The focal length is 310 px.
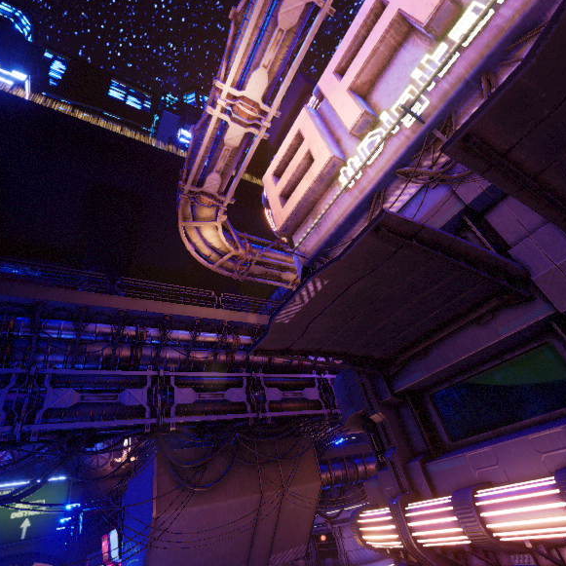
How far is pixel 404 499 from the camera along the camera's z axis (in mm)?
6911

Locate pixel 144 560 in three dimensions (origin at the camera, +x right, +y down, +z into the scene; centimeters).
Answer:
(-640, 1283, 1411)

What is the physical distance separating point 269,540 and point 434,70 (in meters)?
22.7

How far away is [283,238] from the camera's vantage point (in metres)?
18.2

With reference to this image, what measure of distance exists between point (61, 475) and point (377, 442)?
4387 cm

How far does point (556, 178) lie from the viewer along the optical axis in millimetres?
4354

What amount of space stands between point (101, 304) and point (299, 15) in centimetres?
1370

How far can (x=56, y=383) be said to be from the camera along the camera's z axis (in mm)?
12751

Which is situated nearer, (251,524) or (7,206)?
(251,524)

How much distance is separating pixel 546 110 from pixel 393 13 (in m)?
7.12

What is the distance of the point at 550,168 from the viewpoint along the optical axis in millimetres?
4168

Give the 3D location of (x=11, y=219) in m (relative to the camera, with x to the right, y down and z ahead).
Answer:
(-55.41, -12.89, 61.93)

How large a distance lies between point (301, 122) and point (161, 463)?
55.7 feet

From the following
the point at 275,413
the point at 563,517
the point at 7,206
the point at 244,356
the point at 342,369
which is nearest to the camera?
the point at 563,517

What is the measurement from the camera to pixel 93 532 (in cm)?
3112

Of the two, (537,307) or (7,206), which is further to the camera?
(7,206)

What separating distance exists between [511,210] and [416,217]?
7.00ft

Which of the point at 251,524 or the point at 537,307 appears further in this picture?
the point at 251,524

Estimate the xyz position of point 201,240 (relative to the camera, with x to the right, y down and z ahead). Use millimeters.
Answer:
(-5129, -2673, 19342)

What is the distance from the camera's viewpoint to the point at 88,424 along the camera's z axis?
39.7ft

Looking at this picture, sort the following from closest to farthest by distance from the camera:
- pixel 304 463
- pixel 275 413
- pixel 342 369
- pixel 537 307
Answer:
pixel 537 307
pixel 342 369
pixel 275 413
pixel 304 463

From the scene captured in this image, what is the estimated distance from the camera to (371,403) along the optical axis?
858cm

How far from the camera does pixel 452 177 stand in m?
7.38
